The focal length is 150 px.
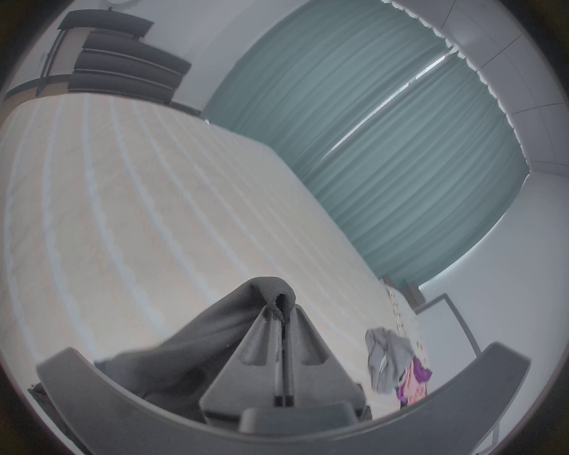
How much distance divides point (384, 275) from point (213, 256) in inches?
67.73

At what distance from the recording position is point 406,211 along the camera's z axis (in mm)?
1167

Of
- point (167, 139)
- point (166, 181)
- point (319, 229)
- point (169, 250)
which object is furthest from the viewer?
point (319, 229)

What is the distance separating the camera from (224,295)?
0.203 meters

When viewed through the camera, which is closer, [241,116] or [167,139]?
[167,139]

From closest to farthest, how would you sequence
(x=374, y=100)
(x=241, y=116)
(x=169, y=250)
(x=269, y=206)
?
(x=169, y=250), (x=269, y=206), (x=374, y=100), (x=241, y=116)

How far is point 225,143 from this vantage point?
0.546 m

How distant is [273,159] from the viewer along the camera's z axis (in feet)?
3.121

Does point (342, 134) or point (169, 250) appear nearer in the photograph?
point (169, 250)

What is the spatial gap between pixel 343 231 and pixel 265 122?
1.367 metres

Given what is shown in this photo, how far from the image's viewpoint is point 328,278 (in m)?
0.469

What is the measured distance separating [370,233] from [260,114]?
1648 millimetres

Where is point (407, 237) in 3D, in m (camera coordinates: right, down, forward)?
(1.172, 0.097, 1.220)

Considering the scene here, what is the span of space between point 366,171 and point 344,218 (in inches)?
18.88

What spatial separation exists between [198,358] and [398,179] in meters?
1.588

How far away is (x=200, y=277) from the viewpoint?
0.192m

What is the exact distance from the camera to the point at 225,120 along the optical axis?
154.6cm

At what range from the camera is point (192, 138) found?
0.390 meters

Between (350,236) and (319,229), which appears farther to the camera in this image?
(350,236)

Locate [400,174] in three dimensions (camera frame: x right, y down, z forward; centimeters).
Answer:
(102.0, -46.9, 110.4)

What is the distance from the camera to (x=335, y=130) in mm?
1202

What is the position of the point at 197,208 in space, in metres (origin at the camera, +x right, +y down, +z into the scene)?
(-0.160, -0.034, 0.260)

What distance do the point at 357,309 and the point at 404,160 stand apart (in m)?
1.312
